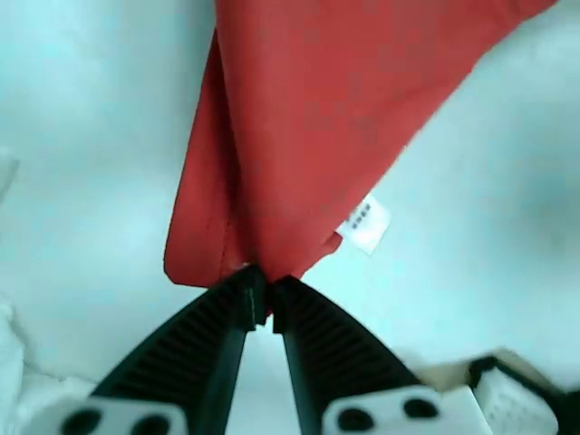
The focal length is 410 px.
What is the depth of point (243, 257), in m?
0.162
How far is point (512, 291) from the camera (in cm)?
23.8
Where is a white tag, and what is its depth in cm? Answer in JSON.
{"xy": [364, 224], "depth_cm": 22.3}
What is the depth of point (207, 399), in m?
0.081
